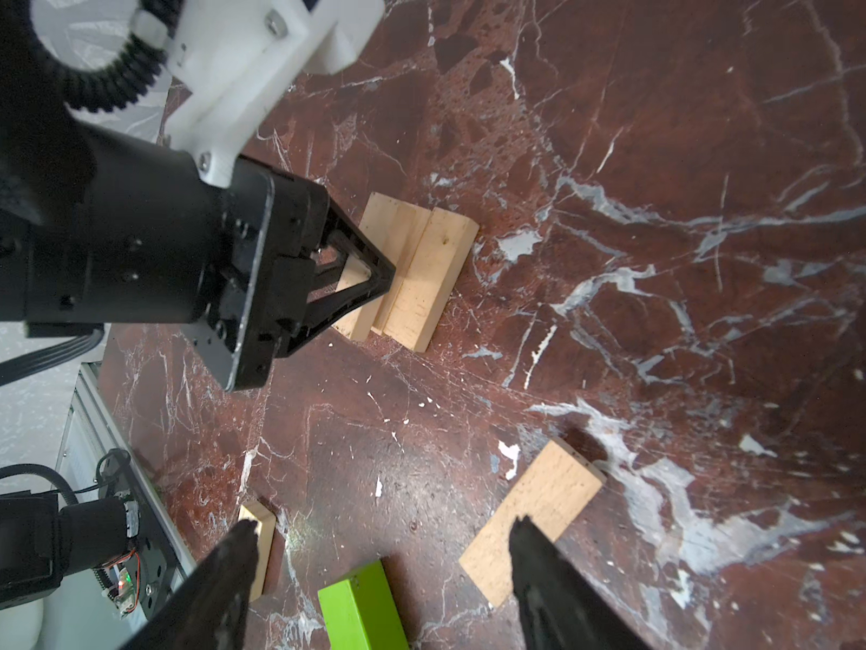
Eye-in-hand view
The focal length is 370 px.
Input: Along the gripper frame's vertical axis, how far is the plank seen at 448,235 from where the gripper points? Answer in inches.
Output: For the arm to point straight at the plank seen at 448,235, its up/down shift in the gripper's frame is 1.5 inches up.
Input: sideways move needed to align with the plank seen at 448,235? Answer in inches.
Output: Relative to the jaws, the side-to-side position of the plank seen at 448,235 is 1.6 inches right.
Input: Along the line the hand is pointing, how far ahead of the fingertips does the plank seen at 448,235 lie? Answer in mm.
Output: The forward offset of the plank seen at 448,235 from the gripper's fingertips along the approach axis is 140 millimeters.
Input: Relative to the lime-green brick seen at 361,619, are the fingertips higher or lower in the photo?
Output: The fingertips are higher in the photo.
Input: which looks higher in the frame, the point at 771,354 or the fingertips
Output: The point at 771,354 is higher in the frame.
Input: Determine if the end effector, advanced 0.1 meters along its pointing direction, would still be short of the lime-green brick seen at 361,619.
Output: No.
